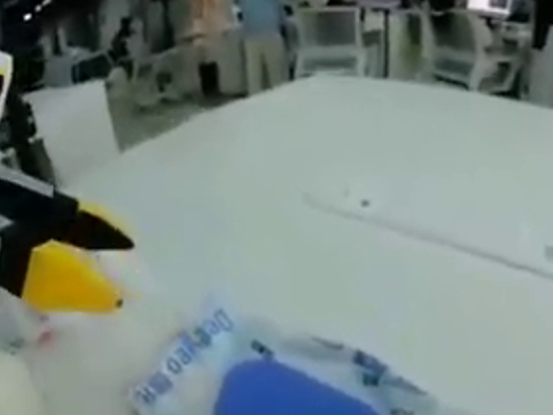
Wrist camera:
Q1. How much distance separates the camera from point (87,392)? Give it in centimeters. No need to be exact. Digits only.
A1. 27

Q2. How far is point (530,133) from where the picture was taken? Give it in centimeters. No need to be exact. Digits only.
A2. 60

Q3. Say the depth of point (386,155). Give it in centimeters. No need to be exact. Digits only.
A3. 55

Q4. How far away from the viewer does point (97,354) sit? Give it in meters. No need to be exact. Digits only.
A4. 0.30

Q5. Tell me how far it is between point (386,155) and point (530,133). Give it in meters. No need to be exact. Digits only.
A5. 0.28

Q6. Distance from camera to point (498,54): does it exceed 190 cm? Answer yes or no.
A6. Yes.

